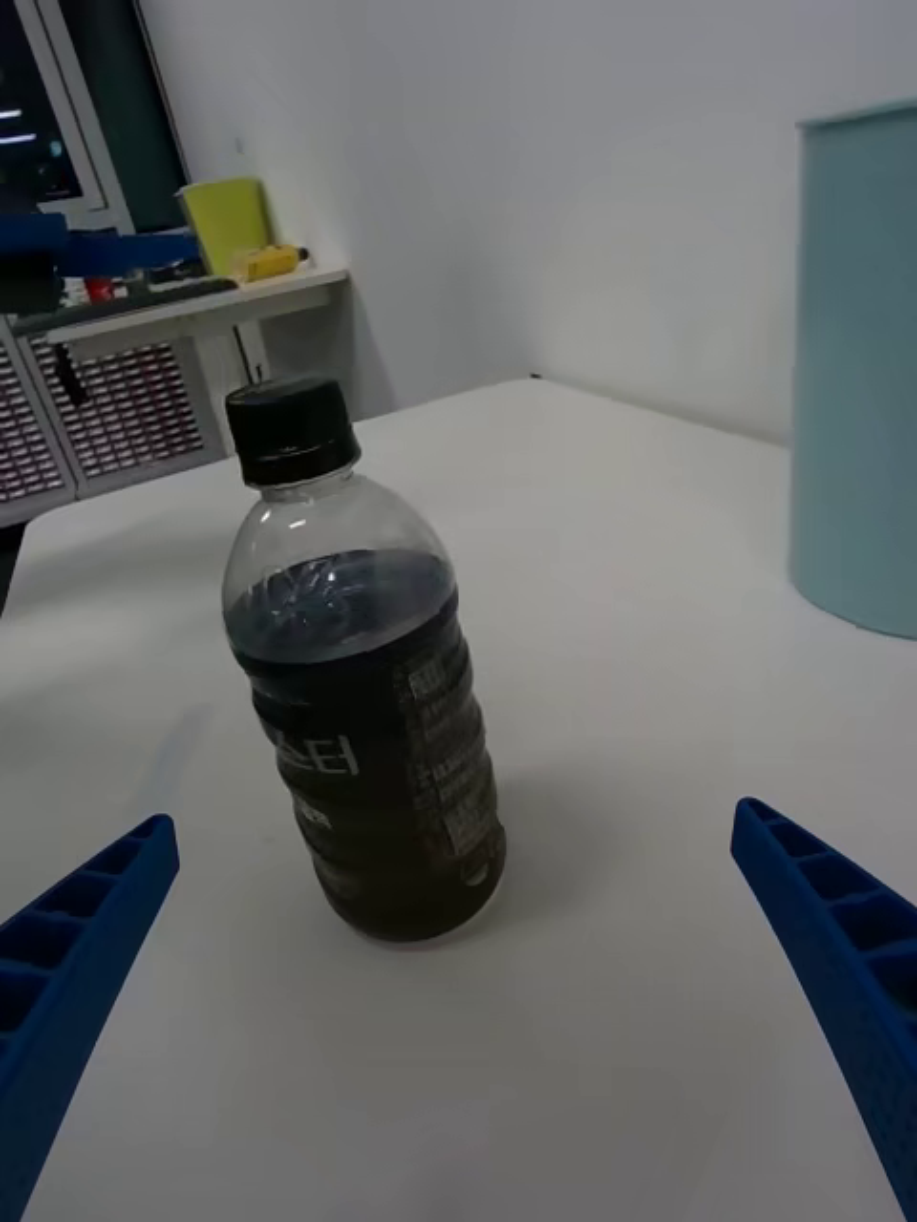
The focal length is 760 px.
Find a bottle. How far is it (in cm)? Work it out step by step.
Pixel: (365, 697)
Edges: (248, 679), (464, 638)
Size in pixels = sqrt((464 - 248)^2 + (679 - 638)^2) = 220 px
Actual size: about 6.3 cm
Distance from the camera = focal length * actual size / size in pixels = 760 * 6.3 / 220 = 21.8 cm
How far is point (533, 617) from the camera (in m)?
0.432
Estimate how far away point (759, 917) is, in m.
0.242
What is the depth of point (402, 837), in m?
0.230
